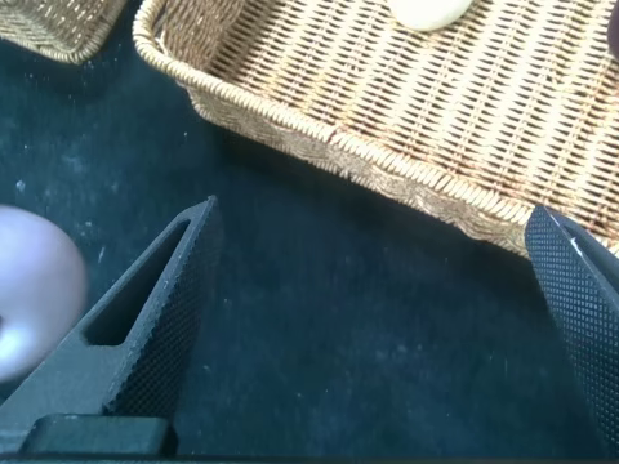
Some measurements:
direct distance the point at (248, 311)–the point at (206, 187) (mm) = 87
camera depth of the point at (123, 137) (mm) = 308
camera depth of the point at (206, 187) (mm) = 285
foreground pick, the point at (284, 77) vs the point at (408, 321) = point at (408, 321)
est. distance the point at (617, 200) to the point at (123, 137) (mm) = 320
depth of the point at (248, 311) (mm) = 262
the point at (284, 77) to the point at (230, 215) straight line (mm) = 99
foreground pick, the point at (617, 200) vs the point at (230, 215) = point at (617, 200)
